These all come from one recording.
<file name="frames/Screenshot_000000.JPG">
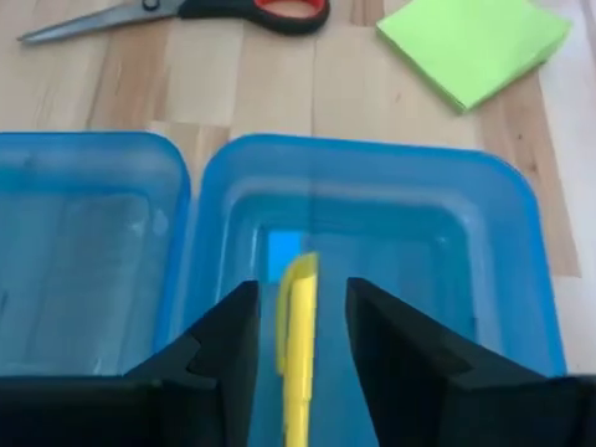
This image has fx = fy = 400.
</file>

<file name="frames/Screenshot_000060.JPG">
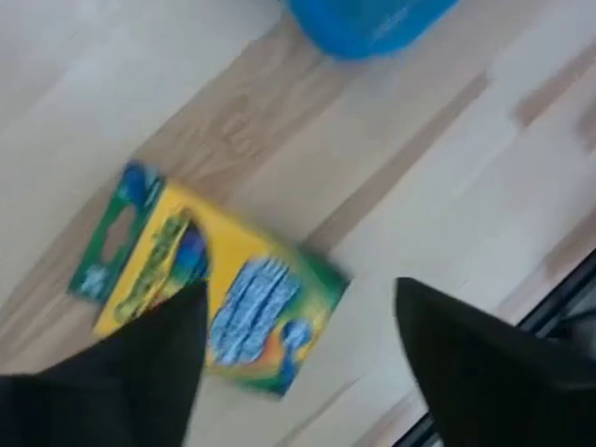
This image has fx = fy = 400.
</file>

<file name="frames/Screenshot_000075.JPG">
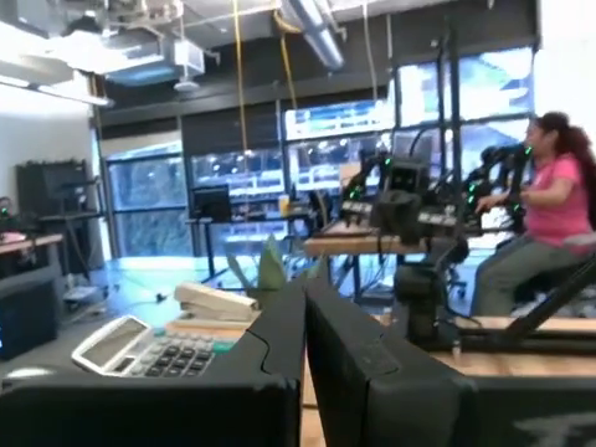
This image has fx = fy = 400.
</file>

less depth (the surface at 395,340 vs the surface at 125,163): the surface at 395,340
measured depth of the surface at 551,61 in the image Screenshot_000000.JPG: 25.9 cm
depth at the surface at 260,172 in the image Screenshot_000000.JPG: 18.6 cm
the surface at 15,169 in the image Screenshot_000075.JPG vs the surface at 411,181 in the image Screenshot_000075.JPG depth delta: 328.9 cm
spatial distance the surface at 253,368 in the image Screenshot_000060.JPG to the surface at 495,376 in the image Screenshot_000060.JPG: 14.2 cm
